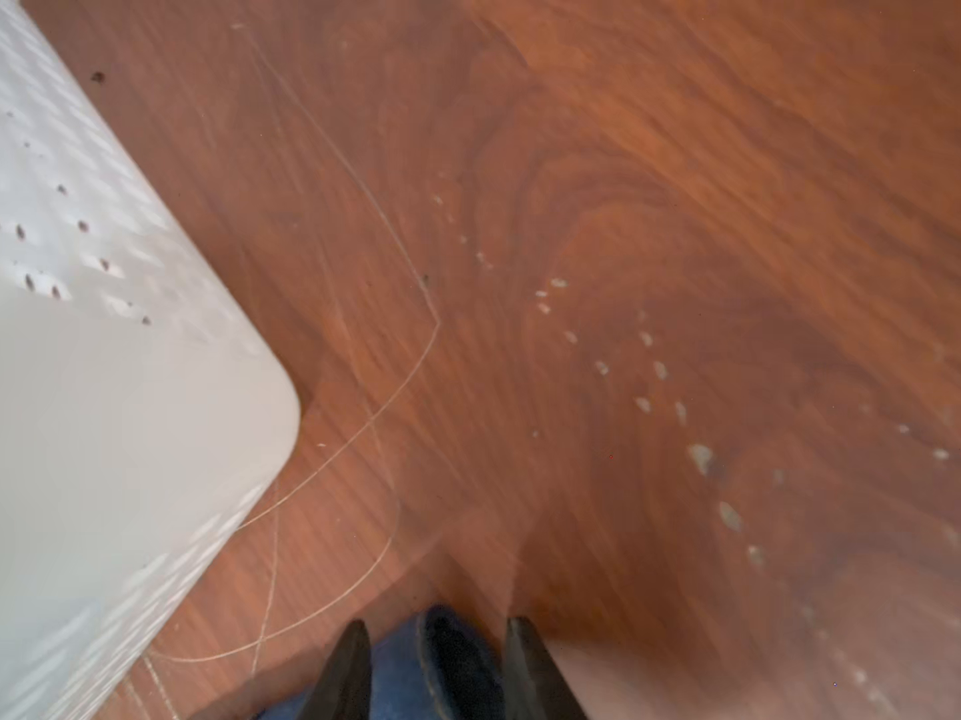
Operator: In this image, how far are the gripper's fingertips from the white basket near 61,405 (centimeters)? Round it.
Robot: 8
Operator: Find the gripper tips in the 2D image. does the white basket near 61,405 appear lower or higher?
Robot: higher
